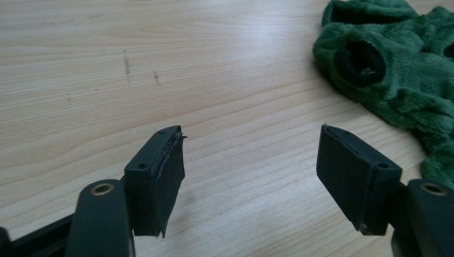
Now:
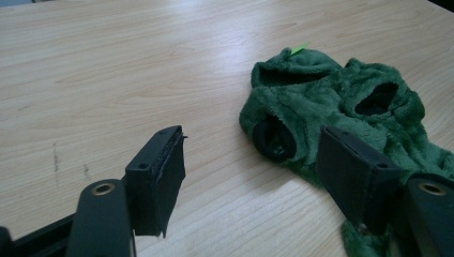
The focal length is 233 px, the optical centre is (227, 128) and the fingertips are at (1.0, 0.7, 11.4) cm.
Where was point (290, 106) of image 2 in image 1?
[375, 38]
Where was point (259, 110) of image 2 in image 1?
[340, 39]
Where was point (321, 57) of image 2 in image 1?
[402, 1]
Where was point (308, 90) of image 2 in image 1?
[388, 31]
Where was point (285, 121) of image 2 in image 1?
[374, 44]
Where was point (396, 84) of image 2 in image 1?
out of view
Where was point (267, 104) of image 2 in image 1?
[349, 32]
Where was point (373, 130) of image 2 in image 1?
out of view
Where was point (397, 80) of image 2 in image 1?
out of view
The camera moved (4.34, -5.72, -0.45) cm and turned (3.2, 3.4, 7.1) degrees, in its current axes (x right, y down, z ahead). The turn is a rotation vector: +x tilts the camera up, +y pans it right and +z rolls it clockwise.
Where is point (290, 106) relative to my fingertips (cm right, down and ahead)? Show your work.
Match in image 1: (375, 38)
Lens distortion: small
Without the rotation = (375, 38) rotated by (-3.2, -3.4, -7.1) degrees = (343, 40)
Parallax in y = 40 - 106 = -66 px
Pixels from centre = 40 - 128 = -88 px
Depth = (focal length × move down - pixels from centre × move ahead) / parallax = (233 × (-5.72) - (-88) × (-0.45)) / (-66) = (-1332.76 - 39.6) / (-66) = -1372.36 / (-66) = 20.8 cm
Right of the camera = (x - centre x) × depth / focal length = (290 - 227) × 20.8 / 233 = 5.6 cm
Down from the camera = (y - centre y) × depth / focal length = (106 - 128) × 20.8 / 233 = -2.0 cm
Offset = (right, down, depth) - fingertips = (5.6, -2.0, 20.8) - (1.0, 0.7, 11.4) = (4.6, -2.7, 9.4) cm
If I closed now, would that point be between the fingertips? no
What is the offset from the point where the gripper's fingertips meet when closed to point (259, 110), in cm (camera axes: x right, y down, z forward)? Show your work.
Match in image 1: (340, 39)
Lens distortion: small
Without the rotation = (340, 39) rotated by (-3.2, -3.4, -7.1) degrees = (311, 44)
Parallax in y = 44 - 110 = -66 px
Pixels from centre = 44 - 128 = -84 px
Depth = (focal length × move down - pixels from centre × move ahead) / parallax = (233 × (-5.72) - (-84) × (-0.45)) / (-66) = (-1332.76 - 37.8) / (-66) = -1370.56 / (-66) = 20.8 cm
Right of the camera = (x - centre x) × depth / focal length = (259 - 227) × 20.8 / 233 = 2.9 cm
Down from the camera = (y - centre y) × depth / focal length = (110 - 128) × 20.8 / 233 = -1.6 cm
Offset = (right, down, depth) - fingertips = (2.9, -1.6, 20.8) - (1.0, 0.7, 11.4) = (1.9, -2.3, 9.4) cm
If I closed now, would that point be between the fingertips? no
